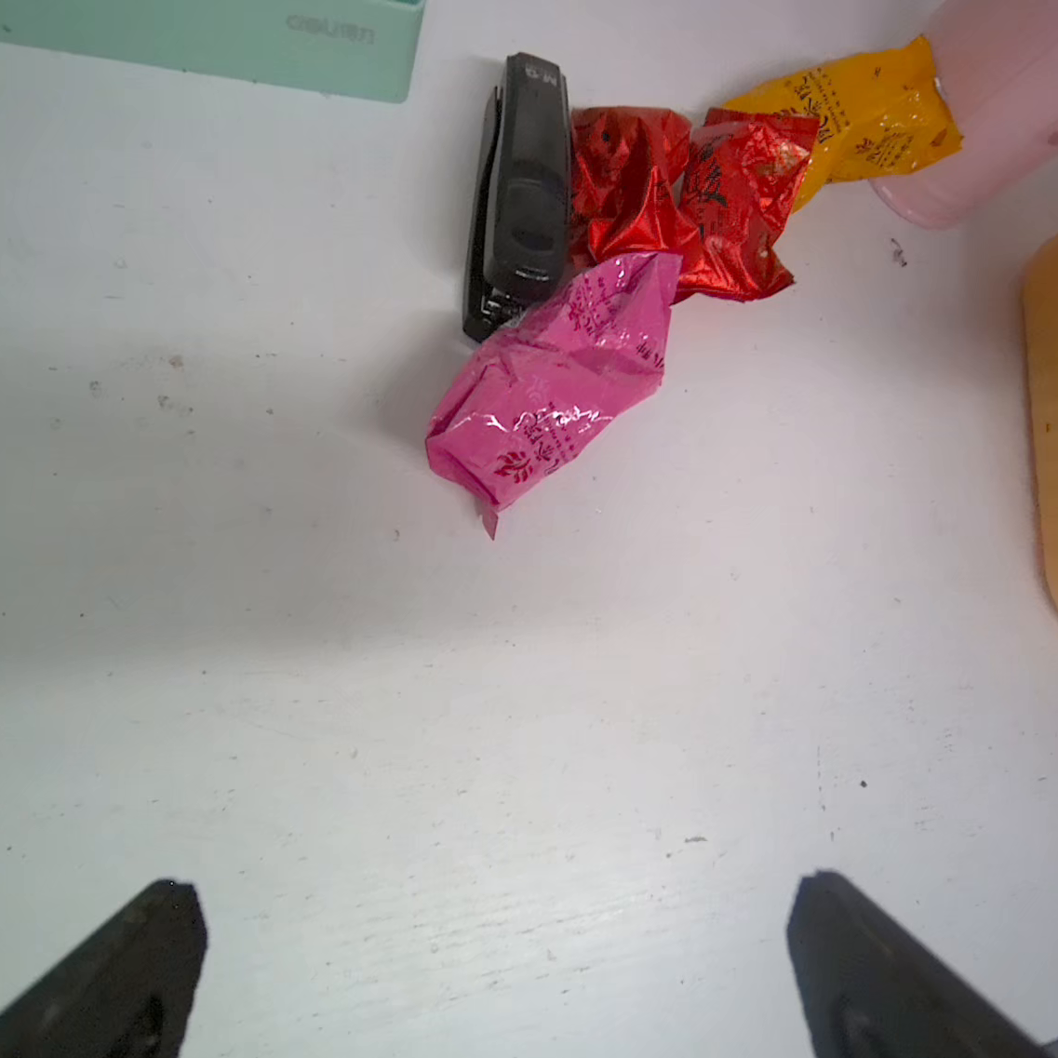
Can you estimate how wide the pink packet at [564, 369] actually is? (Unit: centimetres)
5.1 cm wide.
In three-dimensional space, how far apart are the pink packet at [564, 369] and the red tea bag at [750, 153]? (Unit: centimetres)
The distance is about 13.9 cm.
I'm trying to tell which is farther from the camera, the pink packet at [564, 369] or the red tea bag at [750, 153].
The red tea bag lies farther out.
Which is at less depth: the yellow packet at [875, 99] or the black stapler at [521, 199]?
The closer one is the black stapler.
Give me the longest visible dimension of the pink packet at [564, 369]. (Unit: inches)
Best guess, 4.7 in.
